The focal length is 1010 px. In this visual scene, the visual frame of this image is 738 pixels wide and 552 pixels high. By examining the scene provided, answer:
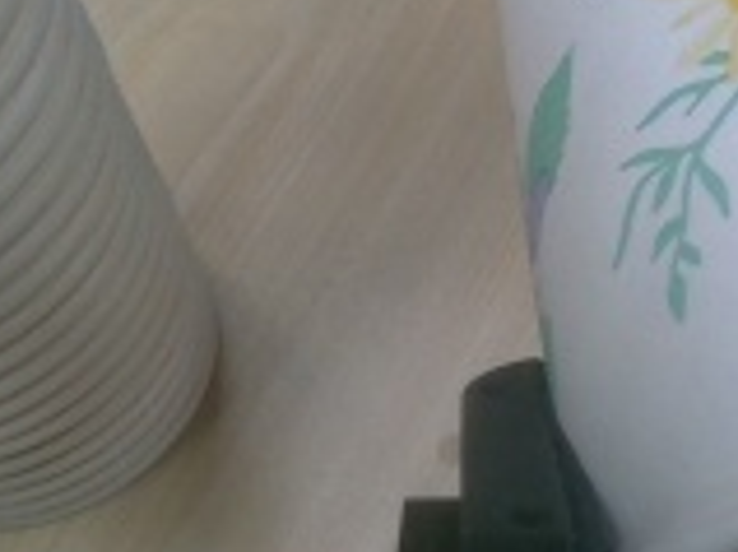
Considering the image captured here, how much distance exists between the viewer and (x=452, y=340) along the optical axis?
0.653ft

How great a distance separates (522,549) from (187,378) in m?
0.122

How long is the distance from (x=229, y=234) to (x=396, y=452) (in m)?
0.062

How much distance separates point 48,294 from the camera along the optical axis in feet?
0.476

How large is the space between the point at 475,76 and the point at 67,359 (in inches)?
4.76

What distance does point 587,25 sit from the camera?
93 mm

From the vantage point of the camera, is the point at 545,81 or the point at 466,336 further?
the point at 466,336

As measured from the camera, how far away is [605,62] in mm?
90

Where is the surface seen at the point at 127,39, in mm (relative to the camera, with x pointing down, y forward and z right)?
(-55, 251, -56)

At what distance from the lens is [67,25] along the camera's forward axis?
0.136 metres

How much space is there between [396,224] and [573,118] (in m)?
0.124

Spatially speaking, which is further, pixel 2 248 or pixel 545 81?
pixel 2 248

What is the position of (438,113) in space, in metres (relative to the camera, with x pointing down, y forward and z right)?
(-0.036, 0.230, 0.016)

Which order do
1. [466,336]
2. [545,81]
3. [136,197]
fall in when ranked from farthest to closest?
[466,336]
[136,197]
[545,81]

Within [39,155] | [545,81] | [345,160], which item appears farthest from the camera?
[345,160]

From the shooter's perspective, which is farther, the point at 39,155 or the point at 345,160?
the point at 345,160

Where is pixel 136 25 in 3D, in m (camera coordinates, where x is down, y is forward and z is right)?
(-0.059, 0.253, -0.054)

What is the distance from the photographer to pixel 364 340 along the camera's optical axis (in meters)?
0.201

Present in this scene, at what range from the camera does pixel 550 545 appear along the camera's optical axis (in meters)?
0.073

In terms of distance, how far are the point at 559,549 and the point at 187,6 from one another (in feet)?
0.683

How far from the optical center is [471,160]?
223 mm

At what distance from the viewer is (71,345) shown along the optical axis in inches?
6.08

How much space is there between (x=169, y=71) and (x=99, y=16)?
26mm
